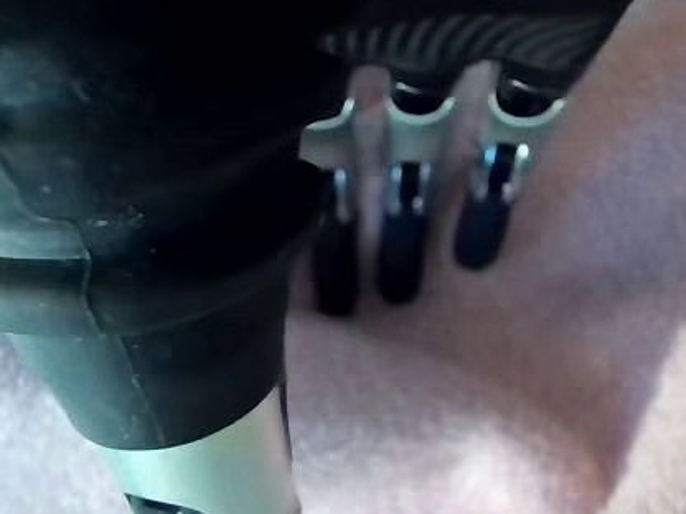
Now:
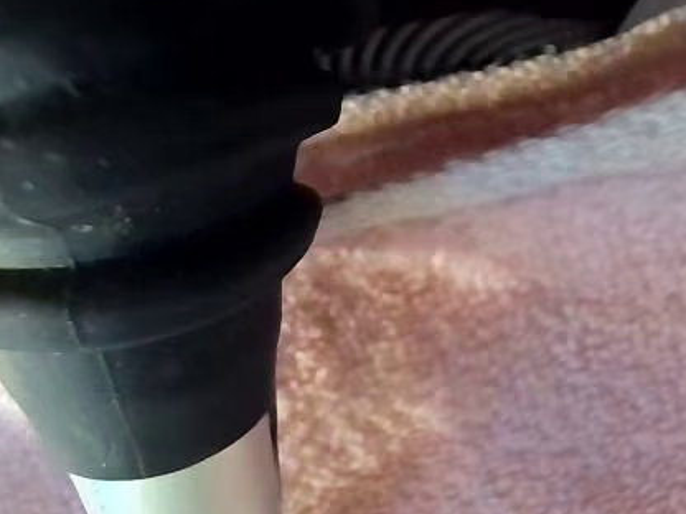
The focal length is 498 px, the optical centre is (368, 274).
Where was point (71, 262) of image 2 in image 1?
on the gripper
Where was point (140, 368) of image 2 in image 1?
on the gripper
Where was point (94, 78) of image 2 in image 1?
on the gripper
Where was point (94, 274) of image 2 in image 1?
on the gripper
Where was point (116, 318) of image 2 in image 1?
on the gripper
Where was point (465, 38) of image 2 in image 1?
on the gripper
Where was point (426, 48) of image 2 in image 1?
on the gripper
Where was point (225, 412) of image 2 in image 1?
on the gripper
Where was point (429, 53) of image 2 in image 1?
on the gripper
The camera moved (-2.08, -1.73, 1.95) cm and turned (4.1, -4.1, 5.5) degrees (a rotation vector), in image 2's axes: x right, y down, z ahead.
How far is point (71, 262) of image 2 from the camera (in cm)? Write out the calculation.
In image 1: it moves with the camera, so can't triangulate
Depth by eye ≈ 5.3 cm
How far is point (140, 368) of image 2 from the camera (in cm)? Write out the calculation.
In image 1: it moves with the camera, so can't triangulate
Depth by eye ≈ 5.9 cm
